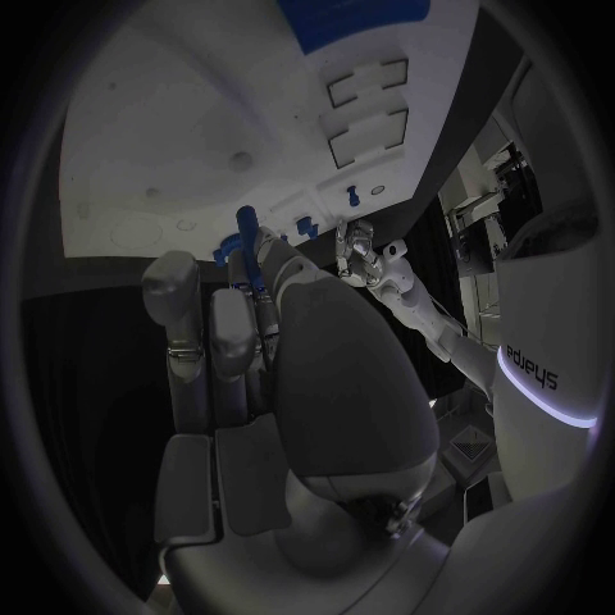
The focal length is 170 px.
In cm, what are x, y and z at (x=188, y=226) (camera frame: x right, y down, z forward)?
(-13.5, -7.7, 16.8)

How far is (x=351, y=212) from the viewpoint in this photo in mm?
274

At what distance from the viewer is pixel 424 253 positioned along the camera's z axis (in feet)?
3.914

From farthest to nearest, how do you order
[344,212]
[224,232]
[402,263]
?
[402,263] > [344,212] > [224,232]

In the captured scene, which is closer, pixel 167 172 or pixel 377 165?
pixel 167 172

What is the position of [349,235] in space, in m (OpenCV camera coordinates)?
(0.095, -0.120, 0.338)

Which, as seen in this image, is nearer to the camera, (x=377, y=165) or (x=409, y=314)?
(x=377, y=165)

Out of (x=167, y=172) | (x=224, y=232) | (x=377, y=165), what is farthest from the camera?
(x=224, y=232)

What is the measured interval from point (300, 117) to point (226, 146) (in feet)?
0.191

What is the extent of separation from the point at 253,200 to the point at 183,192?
0.080 meters

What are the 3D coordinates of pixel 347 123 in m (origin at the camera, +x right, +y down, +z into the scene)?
(0.032, -0.107, 0.095)

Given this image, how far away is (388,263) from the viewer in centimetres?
36.8

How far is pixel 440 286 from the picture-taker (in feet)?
3.907

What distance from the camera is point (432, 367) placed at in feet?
4.149

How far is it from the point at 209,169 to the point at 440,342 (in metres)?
0.645

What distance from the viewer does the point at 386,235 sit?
1.729 feet

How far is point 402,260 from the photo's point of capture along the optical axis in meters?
0.369

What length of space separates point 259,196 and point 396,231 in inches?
20.08

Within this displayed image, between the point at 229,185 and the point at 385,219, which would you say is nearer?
the point at 229,185

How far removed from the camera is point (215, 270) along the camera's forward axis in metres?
0.358

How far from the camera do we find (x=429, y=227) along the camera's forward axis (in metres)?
1.157

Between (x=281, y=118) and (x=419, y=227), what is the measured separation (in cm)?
151.3

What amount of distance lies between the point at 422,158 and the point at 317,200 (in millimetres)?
154
